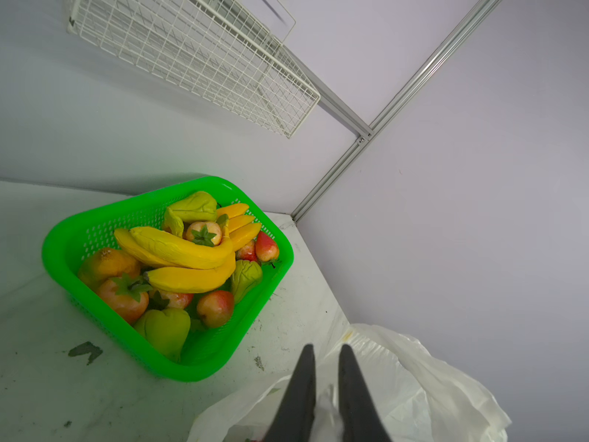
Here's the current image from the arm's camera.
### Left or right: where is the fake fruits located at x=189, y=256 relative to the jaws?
left

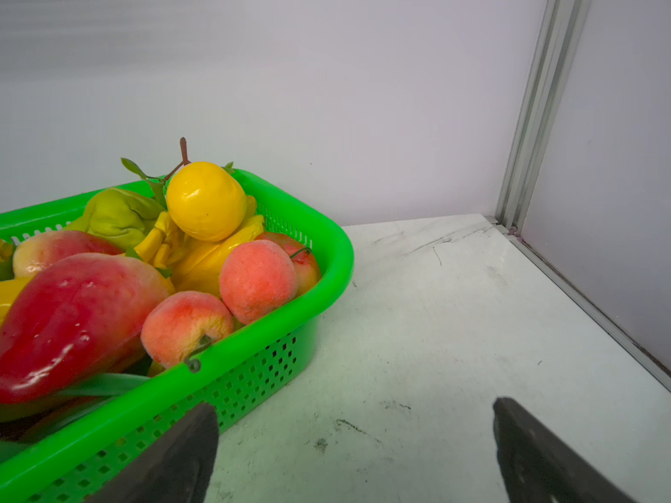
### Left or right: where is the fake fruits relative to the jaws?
left

